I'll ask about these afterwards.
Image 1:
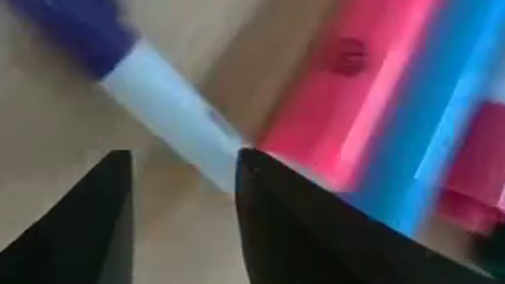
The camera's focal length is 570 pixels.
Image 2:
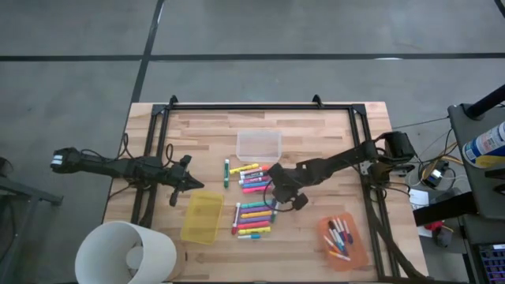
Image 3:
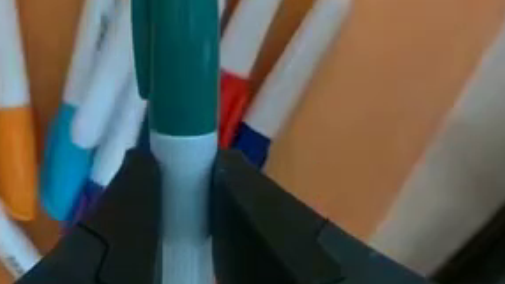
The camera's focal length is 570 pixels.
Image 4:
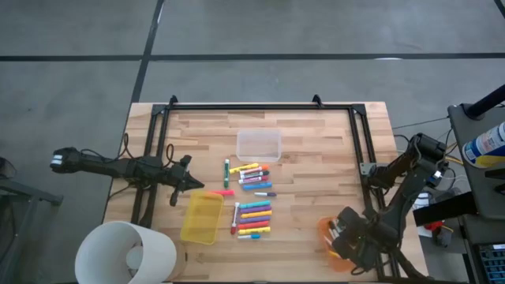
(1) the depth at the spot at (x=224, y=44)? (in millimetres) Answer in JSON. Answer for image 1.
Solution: {"result_mm": 124}
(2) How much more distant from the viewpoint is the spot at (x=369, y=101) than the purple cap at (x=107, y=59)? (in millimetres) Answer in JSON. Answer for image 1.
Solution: {"result_mm": 22}
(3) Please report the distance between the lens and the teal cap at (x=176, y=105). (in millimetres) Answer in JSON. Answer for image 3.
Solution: {"result_mm": 95}
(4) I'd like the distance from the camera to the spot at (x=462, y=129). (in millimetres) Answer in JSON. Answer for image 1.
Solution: {"result_mm": 135}
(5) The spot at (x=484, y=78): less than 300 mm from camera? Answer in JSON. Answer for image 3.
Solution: {"result": true}
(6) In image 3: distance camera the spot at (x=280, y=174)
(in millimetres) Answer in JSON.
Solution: {"result_mm": 200}
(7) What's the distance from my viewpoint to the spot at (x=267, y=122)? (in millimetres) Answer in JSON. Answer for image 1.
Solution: {"result_mm": 130}
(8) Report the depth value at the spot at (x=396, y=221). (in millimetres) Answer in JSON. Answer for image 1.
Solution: {"result_mm": 125}
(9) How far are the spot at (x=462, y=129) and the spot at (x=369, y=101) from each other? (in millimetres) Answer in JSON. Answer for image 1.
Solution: {"result_mm": 26}
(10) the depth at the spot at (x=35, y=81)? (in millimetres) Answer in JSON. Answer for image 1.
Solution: {"result_mm": 106}
